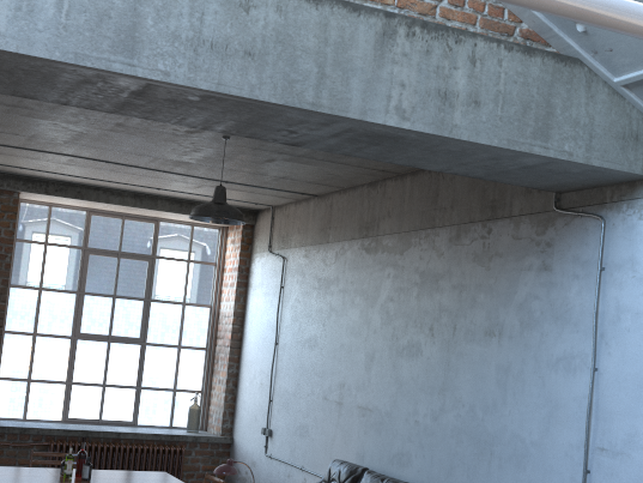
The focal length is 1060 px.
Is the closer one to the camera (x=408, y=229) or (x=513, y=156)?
(x=513, y=156)

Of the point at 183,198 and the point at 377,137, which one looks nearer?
the point at 377,137

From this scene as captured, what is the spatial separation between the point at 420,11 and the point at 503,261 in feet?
9.09

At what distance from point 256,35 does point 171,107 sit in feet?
2.44

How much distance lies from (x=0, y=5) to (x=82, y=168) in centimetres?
703

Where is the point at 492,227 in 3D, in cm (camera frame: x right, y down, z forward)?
(142, -12, 874)

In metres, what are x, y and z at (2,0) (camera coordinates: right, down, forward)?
(-1.56, -1.18, 5.38)

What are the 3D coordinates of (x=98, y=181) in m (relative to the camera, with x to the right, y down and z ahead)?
(-2.72, -0.73, 13.25)

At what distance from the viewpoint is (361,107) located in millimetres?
6085

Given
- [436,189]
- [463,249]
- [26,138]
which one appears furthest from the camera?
[26,138]

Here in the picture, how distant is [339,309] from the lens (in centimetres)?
1150

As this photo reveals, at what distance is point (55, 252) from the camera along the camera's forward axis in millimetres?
14381

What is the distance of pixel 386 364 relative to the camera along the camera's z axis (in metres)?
10.3

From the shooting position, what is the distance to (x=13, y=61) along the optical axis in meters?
5.58

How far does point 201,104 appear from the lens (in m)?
6.13

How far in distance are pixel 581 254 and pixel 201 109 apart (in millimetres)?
2994

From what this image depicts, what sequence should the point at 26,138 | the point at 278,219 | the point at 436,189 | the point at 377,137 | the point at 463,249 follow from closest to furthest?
1. the point at 377,137
2. the point at 463,249
3. the point at 436,189
4. the point at 26,138
5. the point at 278,219

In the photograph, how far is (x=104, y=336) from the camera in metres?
14.5

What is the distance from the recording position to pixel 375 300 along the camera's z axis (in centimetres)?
1068

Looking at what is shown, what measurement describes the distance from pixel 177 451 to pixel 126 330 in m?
1.90

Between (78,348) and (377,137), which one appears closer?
(377,137)

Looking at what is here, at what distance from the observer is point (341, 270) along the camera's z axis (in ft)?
38.0

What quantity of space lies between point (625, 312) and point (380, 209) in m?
4.20
